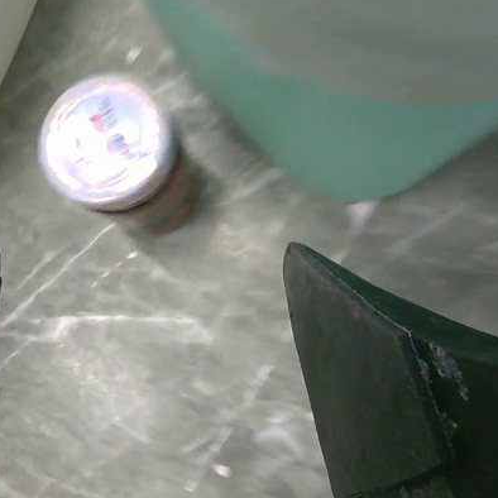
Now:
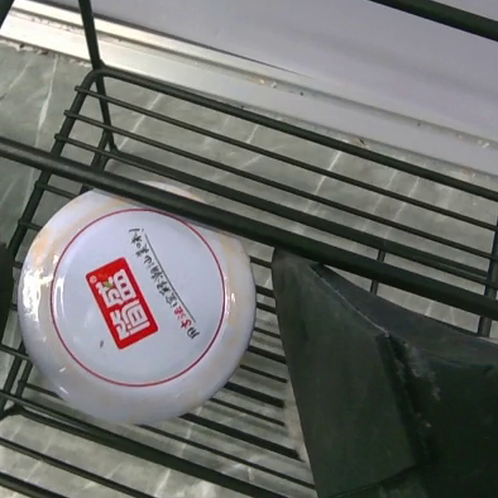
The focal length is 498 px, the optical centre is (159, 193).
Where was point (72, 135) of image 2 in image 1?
out of view
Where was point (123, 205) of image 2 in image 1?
moved
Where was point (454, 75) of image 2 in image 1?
out of view
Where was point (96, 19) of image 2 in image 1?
out of view
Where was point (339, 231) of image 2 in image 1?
out of view
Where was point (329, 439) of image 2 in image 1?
on the gripper
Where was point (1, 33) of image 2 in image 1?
out of view
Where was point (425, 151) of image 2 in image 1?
out of view
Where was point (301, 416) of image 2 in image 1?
on the gripper
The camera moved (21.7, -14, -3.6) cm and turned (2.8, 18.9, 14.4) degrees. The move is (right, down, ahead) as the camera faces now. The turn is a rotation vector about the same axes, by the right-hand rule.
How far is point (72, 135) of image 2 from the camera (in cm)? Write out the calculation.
In image 1: out of view, so can't triangulate
Estimated depth ≈ 38.5 cm
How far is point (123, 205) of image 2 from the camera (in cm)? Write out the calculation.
In image 1: it moved, so can't triangulate
Estimated depth ≈ 13.3 cm
